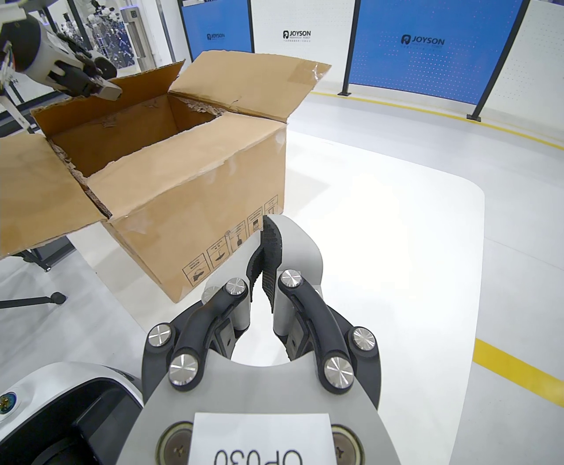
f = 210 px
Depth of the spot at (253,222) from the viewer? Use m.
0.320

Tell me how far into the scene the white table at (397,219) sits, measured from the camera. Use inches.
14.3

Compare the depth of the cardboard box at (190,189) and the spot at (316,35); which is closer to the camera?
cardboard box at (190,189)

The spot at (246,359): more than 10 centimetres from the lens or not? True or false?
true

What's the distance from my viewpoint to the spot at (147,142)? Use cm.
40.7

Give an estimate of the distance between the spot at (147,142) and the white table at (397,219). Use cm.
48.8

